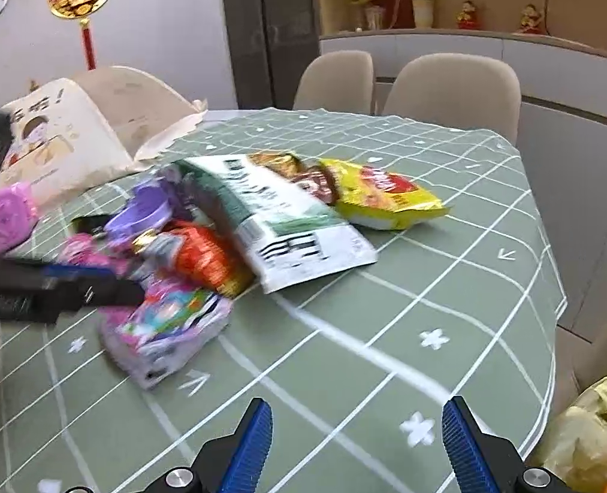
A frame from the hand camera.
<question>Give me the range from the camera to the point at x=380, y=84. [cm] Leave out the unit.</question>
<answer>130.5</answer>
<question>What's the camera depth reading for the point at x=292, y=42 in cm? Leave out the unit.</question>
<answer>163.4</answer>
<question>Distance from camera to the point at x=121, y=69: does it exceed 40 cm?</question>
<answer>yep</answer>
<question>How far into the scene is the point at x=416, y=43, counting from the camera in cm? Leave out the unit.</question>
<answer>112.9</answer>
